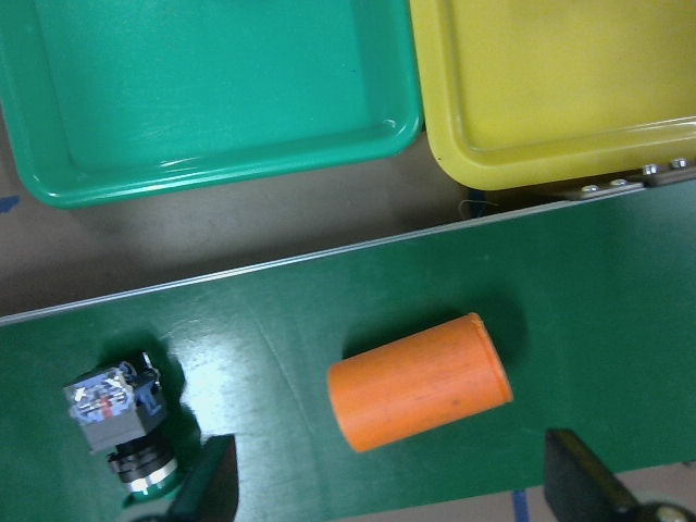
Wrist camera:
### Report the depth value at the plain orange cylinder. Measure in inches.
The depth is 9.3 inches.

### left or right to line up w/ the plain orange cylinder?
My answer: right.

